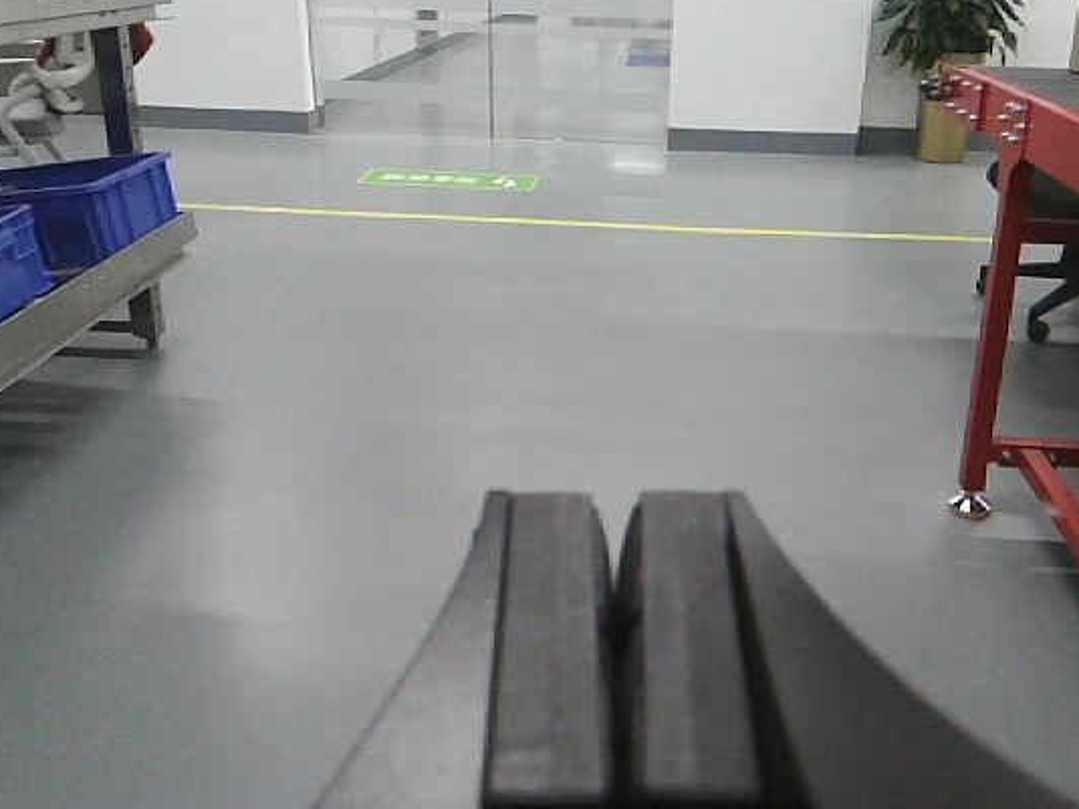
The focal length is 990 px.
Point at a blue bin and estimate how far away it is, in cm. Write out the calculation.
Position in the image: (7, 275)
Endpoints: (10, 208), (10, 315)
Apparent size = 315 - 208 = 107 px
Physical size ≈ 19.1 cm
Depth = focal length · physical size / apparent size = 990 · 19.1 / 107 = 176.7 cm
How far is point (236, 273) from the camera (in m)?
3.057
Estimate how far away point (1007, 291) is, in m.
1.757
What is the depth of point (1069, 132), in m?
1.524
